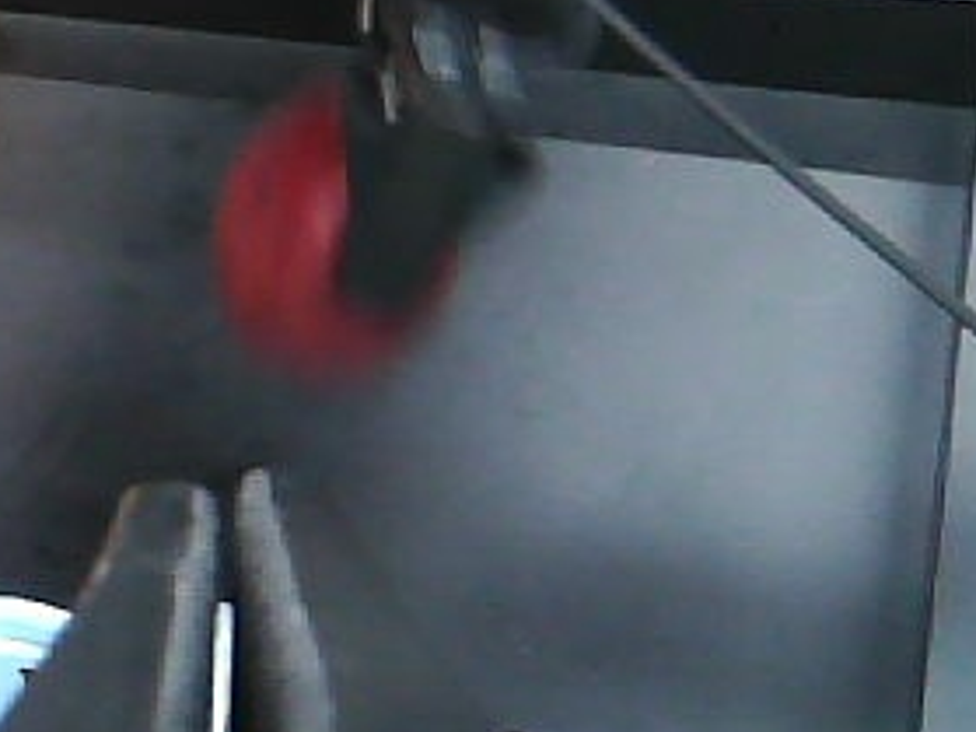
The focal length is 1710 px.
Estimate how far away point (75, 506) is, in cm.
76.5
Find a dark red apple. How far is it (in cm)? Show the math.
Position in the image: (281, 211)
Edge pixels: (248, 143), (380, 362)
Apparent span = √((380 - 248)² + (362 - 143)²) = 256 px
Actual span ≈ 7.7 cm
Distance = focal length · actual span / apparent span = 1710 · 7.7 / 256 = 51.4 cm
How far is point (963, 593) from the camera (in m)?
0.581
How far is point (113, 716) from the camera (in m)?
0.084
